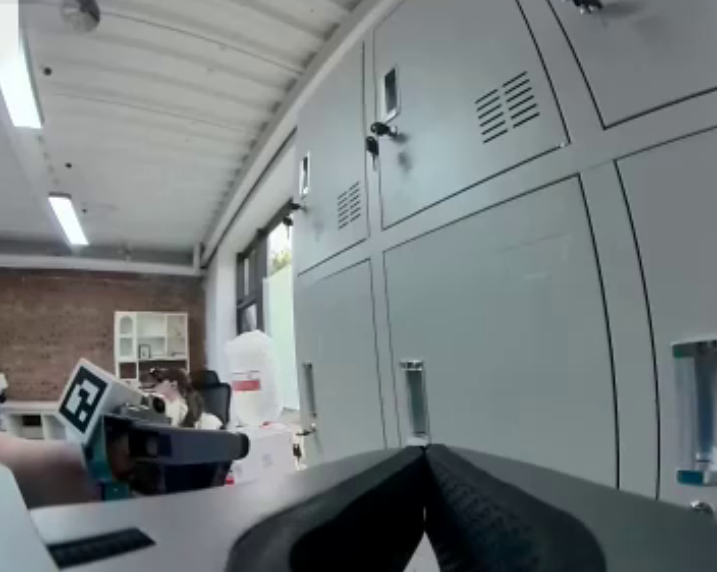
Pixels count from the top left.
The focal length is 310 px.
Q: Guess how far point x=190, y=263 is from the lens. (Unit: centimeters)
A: Roughly 390.6 centimeters.
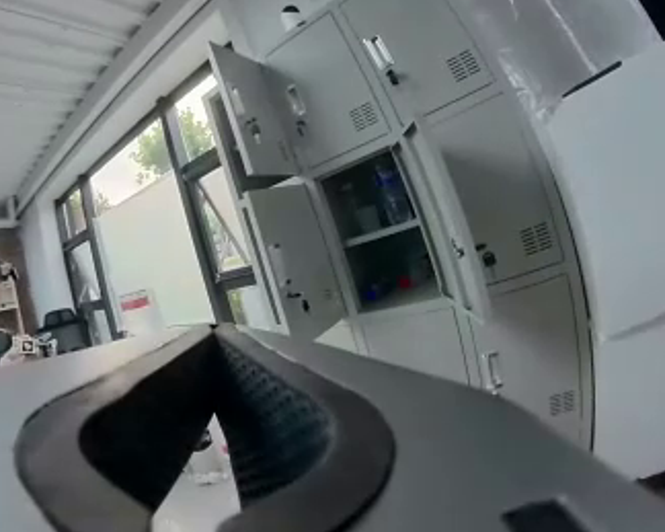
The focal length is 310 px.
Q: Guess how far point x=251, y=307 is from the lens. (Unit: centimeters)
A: Roughly 217.5 centimeters.
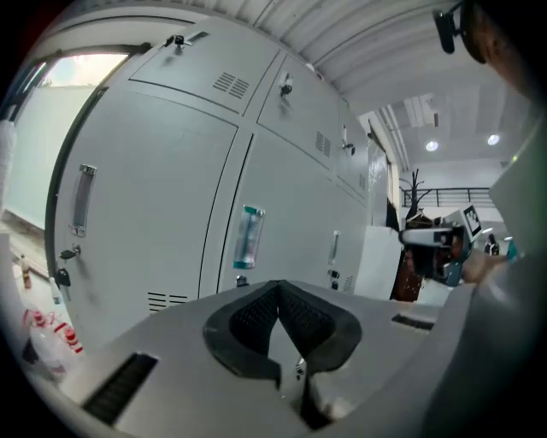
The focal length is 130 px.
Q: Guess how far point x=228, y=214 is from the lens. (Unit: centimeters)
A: Roughly 21.1 centimeters.
